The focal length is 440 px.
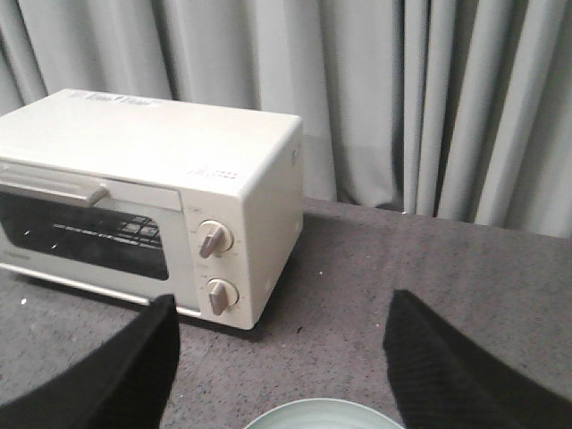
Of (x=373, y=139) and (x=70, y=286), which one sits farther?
(x=373, y=139)

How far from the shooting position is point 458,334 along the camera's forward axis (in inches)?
3.45

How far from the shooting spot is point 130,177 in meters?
0.399

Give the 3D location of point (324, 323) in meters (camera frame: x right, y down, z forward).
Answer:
(0.040, 0.135, 0.500)

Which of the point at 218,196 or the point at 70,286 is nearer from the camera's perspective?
the point at 218,196

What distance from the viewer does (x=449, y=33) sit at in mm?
528

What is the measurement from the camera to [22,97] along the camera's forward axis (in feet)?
2.575

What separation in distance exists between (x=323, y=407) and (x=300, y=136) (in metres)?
0.285

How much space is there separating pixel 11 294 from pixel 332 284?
0.400m

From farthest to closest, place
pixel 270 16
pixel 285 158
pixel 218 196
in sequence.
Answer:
pixel 270 16 → pixel 285 158 → pixel 218 196

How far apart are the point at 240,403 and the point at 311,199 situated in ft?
1.138

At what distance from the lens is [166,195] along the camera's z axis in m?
0.389

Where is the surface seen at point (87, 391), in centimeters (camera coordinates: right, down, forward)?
(-3.2, 3.0, 7.1)

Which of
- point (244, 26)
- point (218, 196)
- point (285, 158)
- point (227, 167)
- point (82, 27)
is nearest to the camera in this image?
point (218, 196)

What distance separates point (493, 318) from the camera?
0.501 meters

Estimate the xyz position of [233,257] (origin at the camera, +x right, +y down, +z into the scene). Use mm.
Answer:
(-51, 48, 397)

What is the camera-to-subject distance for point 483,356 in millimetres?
80

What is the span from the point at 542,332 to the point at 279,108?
1.406 feet

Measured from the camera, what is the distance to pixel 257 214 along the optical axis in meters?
0.406

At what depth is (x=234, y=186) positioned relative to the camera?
0.385 m

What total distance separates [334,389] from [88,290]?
1.067ft

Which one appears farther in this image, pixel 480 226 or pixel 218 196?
pixel 480 226

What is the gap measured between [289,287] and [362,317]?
0.097 metres
